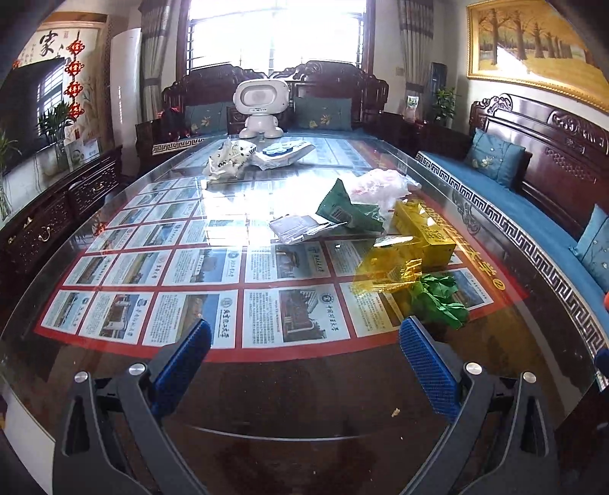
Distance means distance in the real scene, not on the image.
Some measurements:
Compute the norm of the vector from the point at (x=253, y=379) to the point at (x=317, y=101). Answer: 215.2 cm
Which is at a greater distance from the camera, the point at (x=199, y=114) or the point at (x=129, y=240)? Answer: The point at (x=199, y=114)
What distance separates the point at (x=317, y=101) from the camera? Answer: 175.3 cm
Less than 30 cm from the camera: is that where the point at (x=166, y=208) is? Return a boolean. Answer: False
hey which is further back, the point at (x=213, y=390) or the point at (x=288, y=90) Answer: The point at (x=288, y=90)
distance from camera to the point at (x=253, y=379)? Answer: 16.5 cm
